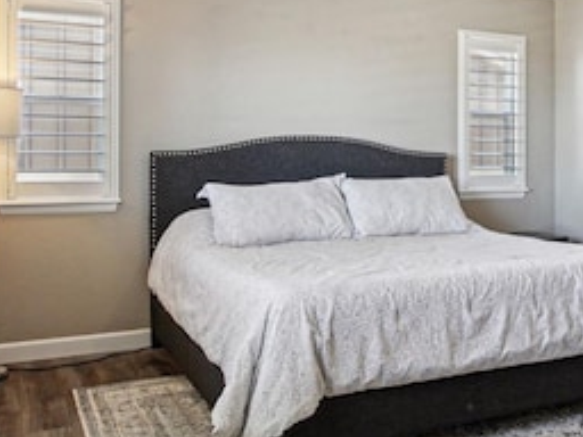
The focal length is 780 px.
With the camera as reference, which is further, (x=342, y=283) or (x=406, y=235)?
(x=406, y=235)

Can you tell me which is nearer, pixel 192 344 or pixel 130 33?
pixel 192 344

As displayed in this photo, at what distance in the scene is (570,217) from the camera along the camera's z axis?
19.6 feet

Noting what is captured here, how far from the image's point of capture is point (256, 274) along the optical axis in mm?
3331

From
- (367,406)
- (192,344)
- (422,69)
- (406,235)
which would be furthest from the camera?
(422,69)

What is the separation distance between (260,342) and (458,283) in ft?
2.72

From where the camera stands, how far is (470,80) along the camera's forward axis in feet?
18.8

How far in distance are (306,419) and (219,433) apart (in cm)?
30

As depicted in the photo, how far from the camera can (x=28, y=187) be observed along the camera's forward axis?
4.68 meters

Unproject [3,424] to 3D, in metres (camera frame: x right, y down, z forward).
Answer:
(-1.21, 0.87, 3.70)

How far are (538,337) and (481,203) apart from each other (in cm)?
280

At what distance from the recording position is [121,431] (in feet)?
11.6

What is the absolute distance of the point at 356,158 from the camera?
5305 mm

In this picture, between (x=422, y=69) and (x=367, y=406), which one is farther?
(x=422, y=69)

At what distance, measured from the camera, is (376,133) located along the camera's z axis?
5453 mm

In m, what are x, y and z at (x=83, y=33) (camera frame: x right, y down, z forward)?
(-1.20, -1.10, 4.72)

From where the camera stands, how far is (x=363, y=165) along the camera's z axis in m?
5.33

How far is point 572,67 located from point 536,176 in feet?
3.01

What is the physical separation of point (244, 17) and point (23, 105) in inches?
55.7

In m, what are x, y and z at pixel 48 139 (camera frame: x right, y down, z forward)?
(-1.36, -0.47, 4.71)

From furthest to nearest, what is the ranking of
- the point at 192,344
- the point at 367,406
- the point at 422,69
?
the point at 422,69, the point at 192,344, the point at 367,406

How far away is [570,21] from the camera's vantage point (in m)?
5.84

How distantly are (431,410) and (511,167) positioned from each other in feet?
10.9
